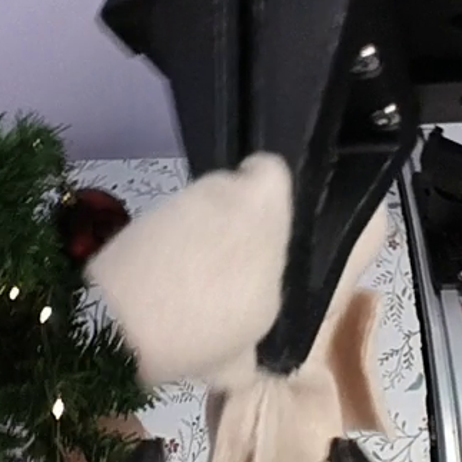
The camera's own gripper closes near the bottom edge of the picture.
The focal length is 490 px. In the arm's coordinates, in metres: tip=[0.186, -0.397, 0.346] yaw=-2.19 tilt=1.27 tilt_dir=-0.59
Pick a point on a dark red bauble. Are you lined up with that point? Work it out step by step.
Dark red bauble: pixel (93, 216)
Where the gripper would land, going straight down: (247, 460)
Error right in the picture ~ -0.086 m
Error up in the picture ~ 0.147 m
Picture right, in the arm's axes = (cos(yaw), sin(yaw)) = (cos(-2.19), sin(-2.19)) = (-0.580, -0.814)
Picture up, in the arm's axes = (-sin(yaw), cos(yaw)) = (0.814, -0.580)
Move = error right * picture right + error up * picture up = -0.086 * (-0.580, -0.814) + 0.147 * (0.814, -0.580) = (0.170, -0.015) m
Target = tip + move = (0.186, -0.397) + (0.170, -0.015) = (0.356, -0.412) m
Length of the move = sqrt(0.170**2 + (-0.015)**2) = 0.171 m
Lined up (within 0.02 m)? 0.171 >= 0.02, so no
